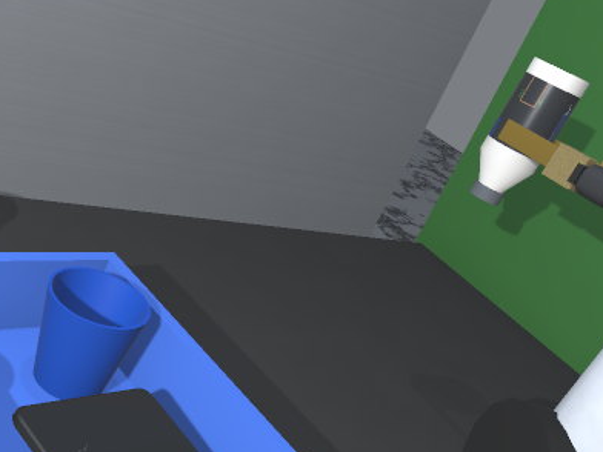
Is the cup at (x=83, y=343) at a shallower depth than the phone at (x=106, y=446)? Answer: no
Which has the larger distance to the camera, pixel (x=153, y=165) or pixel (x=33, y=383)? Answer: pixel (x=153, y=165)
Estimate depth: pixel (x=19, y=322). Answer: about 0.746 m
I'd like the distance from the camera to pixel (x=520, y=134). Answer: about 0.836 m
Estimate how far from the lens pixel (x=517, y=348) is. Answer: about 1.212 m
